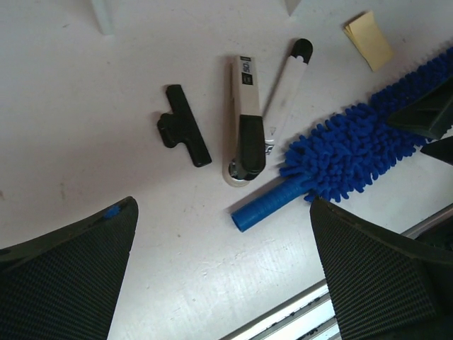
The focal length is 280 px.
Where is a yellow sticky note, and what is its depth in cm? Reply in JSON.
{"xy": [362, 31], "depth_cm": 39.6}
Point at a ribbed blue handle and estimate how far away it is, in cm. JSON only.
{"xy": [260, 208], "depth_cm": 31.3}
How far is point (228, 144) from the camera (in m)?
0.338
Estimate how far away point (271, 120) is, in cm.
34.1
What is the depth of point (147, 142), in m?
0.318
